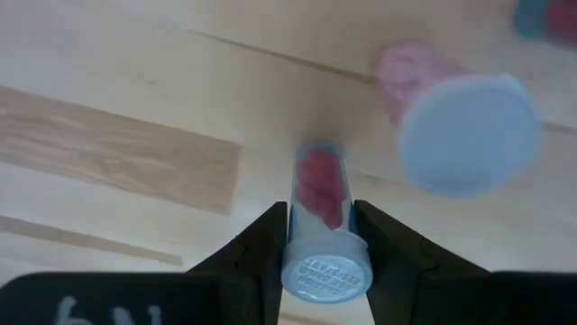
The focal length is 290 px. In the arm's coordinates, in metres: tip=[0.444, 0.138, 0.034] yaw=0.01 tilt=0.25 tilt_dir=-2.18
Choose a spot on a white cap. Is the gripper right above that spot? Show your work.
White cap: at (325, 267)
Spot straight below the gripper: (317, 214)
Error right in the image ~ 0.003 m
Error up in the image ~ 0.009 m, after correcting for the viewing angle (in raw pixels, the point is below the landing spot)
Image right, in the arm's axes = (cos(yaw), sin(yaw)) = (cos(0.01), sin(0.01)) = (1.000, 0.010)
Image up, in the arm's axes = (-sin(yaw), cos(yaw)) = (-0.010, 1.000)
Move = error right * image right + error up * image up = 0.003 * (1.000, 0.010) + 0.009 * (-0.010, 1.000) = (0.003, 0.009) m
Target = tip + move = (0.444, 0.138) + (0.003, 0.009) = (0.447, 0.147) m
Length of the move = sqrt(0.003**2 + 0.009**2) = 0.009 m
Lined up (within 0.02 m)? 0.009 < 0.02, so yes
